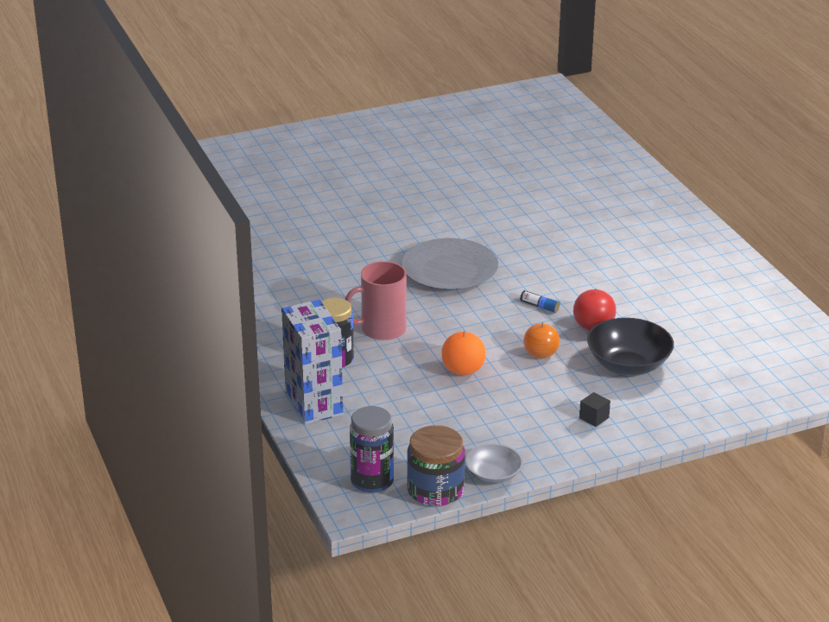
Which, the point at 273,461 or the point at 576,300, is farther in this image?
the point at 273,461

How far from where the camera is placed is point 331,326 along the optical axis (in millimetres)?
2792

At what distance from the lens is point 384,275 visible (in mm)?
3074

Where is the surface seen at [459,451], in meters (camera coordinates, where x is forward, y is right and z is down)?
(2.649, 0.068, 0.211)

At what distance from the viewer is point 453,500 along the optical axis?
268.2 centimetres

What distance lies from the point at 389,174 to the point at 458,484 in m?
1.039

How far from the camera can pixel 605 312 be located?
304.2 cm

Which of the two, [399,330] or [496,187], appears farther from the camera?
[496,187]

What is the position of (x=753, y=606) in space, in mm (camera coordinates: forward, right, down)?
(3445, 663, 576)

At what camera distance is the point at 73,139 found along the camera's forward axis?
3288mm

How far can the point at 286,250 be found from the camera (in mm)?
3305

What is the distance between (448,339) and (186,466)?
1.584ft

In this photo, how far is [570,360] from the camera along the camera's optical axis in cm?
300.7

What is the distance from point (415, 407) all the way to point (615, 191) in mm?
822

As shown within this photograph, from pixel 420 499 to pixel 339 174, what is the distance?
1.053 metres

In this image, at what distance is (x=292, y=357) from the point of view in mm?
2839

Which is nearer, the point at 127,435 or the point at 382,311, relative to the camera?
the point at 382,311

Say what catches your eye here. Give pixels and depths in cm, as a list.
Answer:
- jar [371, 449]: 265.6 cm
- bowl [494, 462]: 276.7 cm
